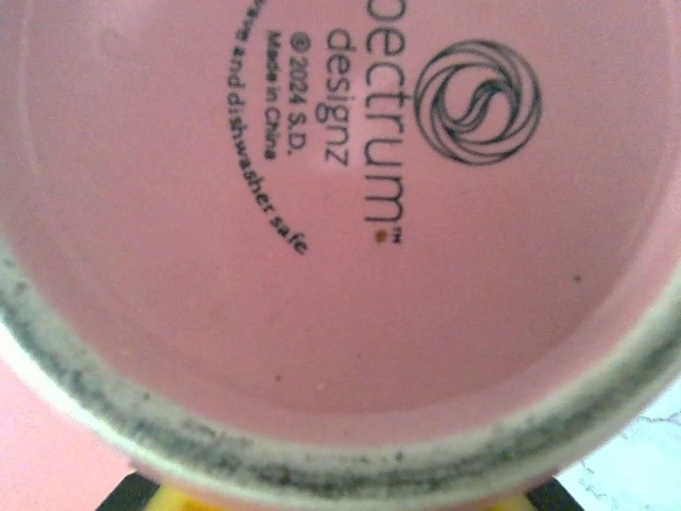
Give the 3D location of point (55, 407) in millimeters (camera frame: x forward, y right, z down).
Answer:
(157, -108, 56)

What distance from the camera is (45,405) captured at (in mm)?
156

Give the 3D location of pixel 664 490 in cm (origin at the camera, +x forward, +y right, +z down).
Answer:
(15.7, 12.3, 8.7)

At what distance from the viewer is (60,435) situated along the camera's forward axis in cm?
15.7

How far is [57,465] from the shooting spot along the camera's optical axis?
157 millimetres

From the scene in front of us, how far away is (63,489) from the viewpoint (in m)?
0.16

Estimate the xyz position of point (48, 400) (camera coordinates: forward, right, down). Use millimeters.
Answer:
(157, -111, 54)

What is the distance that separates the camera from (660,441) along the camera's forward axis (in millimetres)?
157

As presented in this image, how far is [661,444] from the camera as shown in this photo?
0.516ft

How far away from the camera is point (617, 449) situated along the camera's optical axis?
0.16m

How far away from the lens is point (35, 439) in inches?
6.19

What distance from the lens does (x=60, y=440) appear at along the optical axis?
15.7 cm
